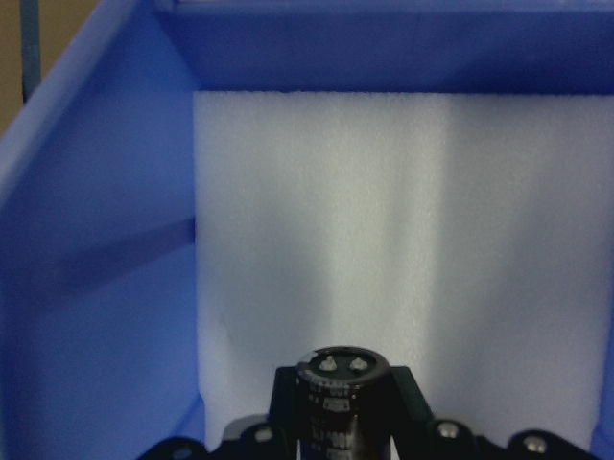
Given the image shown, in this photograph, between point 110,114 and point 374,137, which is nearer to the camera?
point 110,114

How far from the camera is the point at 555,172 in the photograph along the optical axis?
0.182 meters

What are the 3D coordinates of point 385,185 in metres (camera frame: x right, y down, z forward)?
(0.031, -0.018, 0.192)

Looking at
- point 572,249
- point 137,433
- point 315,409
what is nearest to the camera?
point 315,409

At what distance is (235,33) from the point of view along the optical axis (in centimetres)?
15.6

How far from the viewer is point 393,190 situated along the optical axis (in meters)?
0.191

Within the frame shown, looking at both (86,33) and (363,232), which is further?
(363,232)

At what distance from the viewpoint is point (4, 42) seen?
0.217 metres

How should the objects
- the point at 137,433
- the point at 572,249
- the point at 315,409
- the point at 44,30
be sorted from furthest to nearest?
the point at 44,30, the point at 572,249, the point at 137,433, the point at 315,409

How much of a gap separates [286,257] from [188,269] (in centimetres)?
4.4

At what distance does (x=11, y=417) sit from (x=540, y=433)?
5.04 inches

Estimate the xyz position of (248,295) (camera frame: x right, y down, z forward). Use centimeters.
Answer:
(-2.9, 3.2, 20.5)

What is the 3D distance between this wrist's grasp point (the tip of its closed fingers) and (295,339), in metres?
0.049

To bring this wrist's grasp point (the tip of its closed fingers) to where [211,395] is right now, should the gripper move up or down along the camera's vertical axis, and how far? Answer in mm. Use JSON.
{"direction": "down", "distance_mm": 21}

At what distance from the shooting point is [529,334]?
19.3 cm

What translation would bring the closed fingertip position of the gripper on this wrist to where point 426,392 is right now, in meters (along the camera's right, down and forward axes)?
(0.040, 0.014, 0.039)

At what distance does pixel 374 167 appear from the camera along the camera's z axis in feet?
0.627

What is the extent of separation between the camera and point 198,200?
0.201 meters

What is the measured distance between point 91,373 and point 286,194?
0.102 metres

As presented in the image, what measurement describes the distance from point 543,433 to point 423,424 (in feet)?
0.095

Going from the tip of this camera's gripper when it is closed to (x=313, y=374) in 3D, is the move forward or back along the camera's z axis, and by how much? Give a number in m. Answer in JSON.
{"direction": "back", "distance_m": 0.026}

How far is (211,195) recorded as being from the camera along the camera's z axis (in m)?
0.200

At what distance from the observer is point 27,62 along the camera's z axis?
21.7cm

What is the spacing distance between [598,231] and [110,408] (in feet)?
0.647

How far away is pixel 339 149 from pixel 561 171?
92mm

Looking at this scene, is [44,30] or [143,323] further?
[44,30]

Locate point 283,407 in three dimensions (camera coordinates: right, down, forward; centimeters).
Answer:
(-0.9, 5.3, 12.9)
